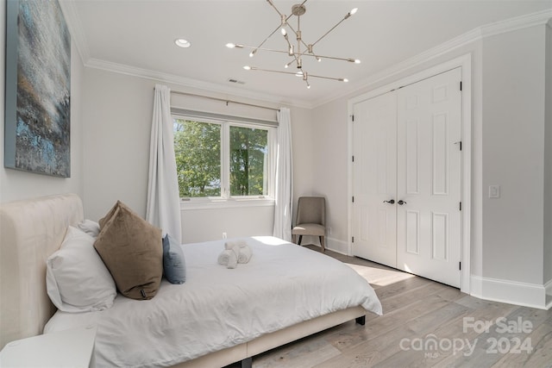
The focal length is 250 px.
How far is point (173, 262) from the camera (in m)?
1.641
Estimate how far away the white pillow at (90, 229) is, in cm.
182.0
